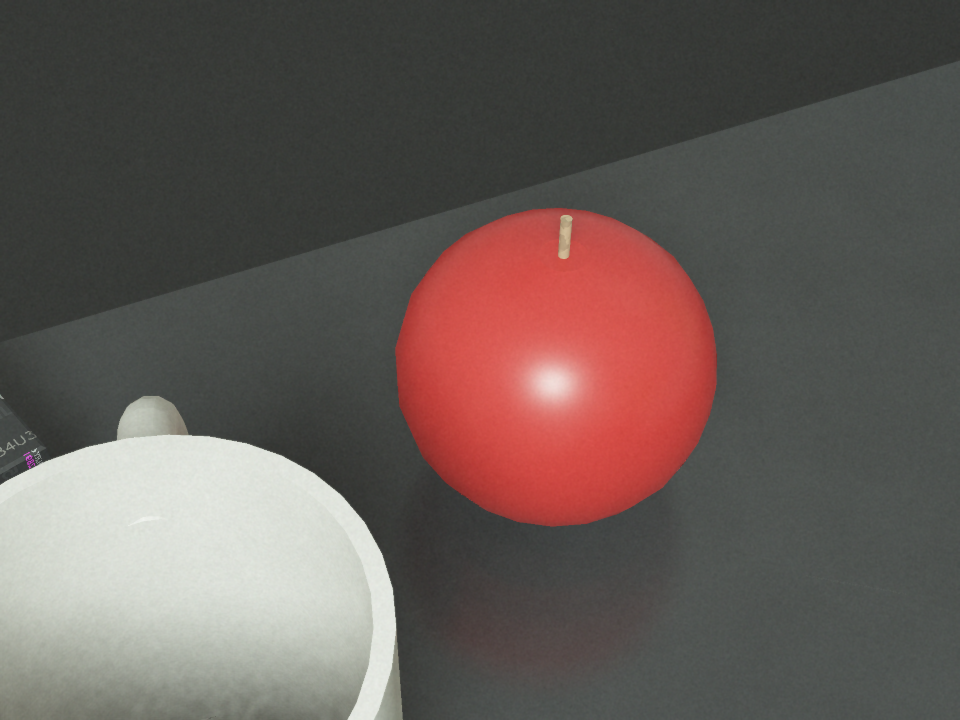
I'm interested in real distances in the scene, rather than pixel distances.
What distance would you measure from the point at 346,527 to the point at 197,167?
1475mm

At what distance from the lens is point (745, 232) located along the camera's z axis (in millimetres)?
381

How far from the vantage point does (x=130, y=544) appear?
198 mm

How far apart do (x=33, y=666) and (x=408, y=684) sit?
0.09 metres

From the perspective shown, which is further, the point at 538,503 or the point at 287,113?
the point at 287,113

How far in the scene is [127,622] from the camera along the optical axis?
0.21 m

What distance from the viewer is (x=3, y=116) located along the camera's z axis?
165.6cm

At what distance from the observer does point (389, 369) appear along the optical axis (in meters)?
0.34

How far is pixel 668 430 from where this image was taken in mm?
266

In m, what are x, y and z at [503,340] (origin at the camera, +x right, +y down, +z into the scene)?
(0.005, -0.004, 0.258)

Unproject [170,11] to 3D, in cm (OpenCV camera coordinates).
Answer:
(-46.5, -52.4, 184.8)

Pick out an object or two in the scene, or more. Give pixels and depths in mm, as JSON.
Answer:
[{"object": "mug", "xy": [189, 586], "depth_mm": 210}]

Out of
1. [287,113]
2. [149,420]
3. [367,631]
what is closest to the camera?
[367,631]

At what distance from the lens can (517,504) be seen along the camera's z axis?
27.2 cm

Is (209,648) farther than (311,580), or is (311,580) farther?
(209,648)

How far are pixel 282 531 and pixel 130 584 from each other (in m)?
0.03

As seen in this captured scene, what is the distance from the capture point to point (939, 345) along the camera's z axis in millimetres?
347

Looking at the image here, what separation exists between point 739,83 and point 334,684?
1.62 meters
